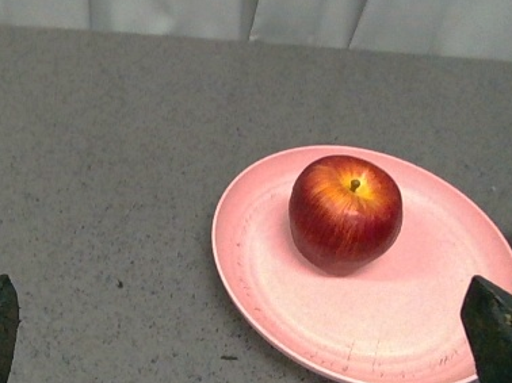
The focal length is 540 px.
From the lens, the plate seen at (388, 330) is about 37.5 cm away.
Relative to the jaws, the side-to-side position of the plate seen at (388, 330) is 13.3 cm right.
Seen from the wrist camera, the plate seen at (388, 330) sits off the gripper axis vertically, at 20.2 cm down.
